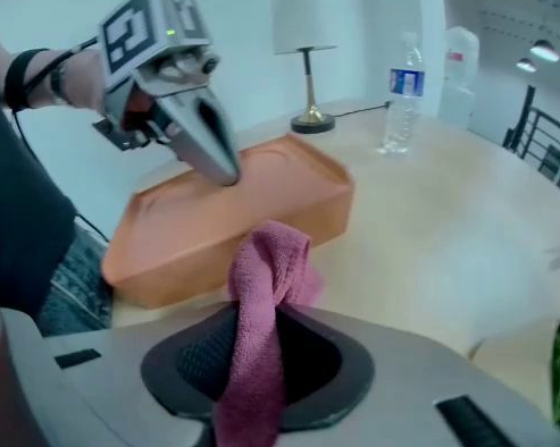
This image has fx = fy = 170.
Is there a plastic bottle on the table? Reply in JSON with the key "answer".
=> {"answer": "yes"}
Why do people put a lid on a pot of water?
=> A lid traps heat and steam, so the water boils sooner.
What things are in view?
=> A table with an orange tray, a table lamp, a clear bottle and a pink cloth, plus a person's arm and a second gripper.
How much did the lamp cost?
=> Can't tell from the photo.
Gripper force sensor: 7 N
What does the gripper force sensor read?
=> The gripper force sensor reads 7 N.
Tell me how far into the scene the cloth @ [266, 276] sits, measured from the camera.
=> 0.102 m.
Can you tell me whether pixel [135, 197] or pixel [300, 214] is closer to the camera?
=> Pixel [300, 214].
